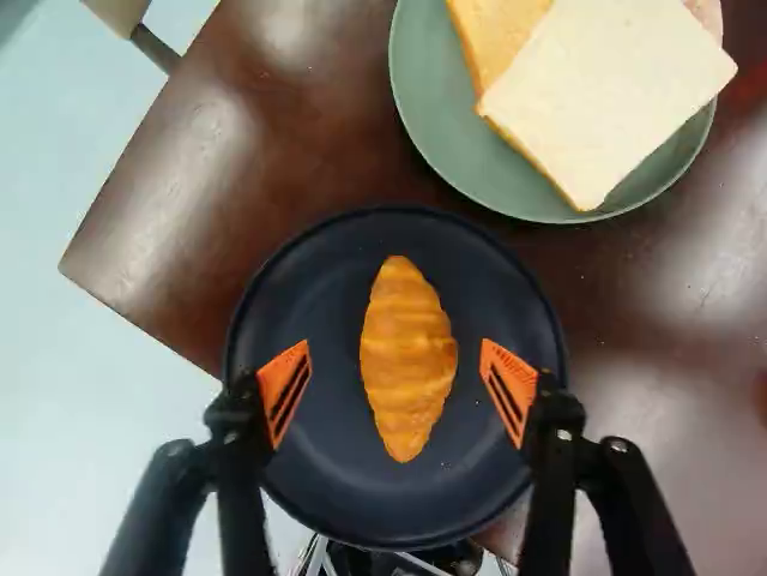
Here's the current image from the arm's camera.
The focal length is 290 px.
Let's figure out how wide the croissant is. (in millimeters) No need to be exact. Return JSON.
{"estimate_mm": 65}
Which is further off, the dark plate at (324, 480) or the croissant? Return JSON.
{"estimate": "dark plate"}
